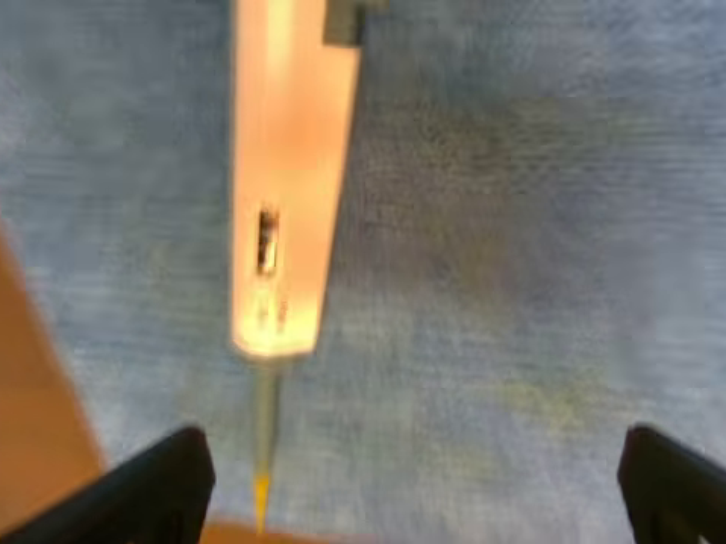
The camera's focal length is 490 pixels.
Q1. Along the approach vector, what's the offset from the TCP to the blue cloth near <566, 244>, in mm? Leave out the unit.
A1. 78

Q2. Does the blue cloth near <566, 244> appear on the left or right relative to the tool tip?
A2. right

